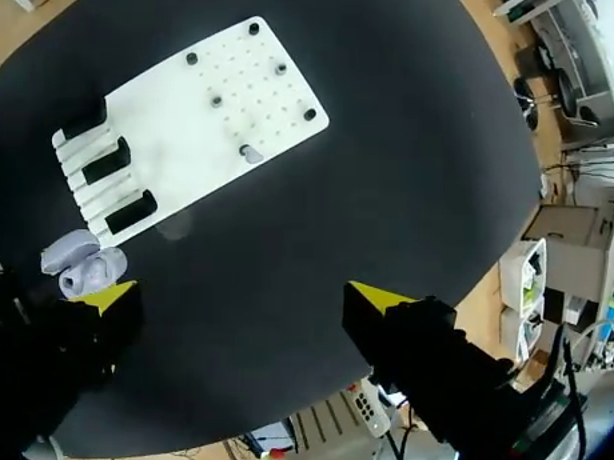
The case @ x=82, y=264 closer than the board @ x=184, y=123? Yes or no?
yes

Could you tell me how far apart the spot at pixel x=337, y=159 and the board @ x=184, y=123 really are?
about 17.0 cm

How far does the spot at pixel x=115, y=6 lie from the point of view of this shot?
about 20.9 cm

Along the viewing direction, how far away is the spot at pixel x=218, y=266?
about 29.5 cm

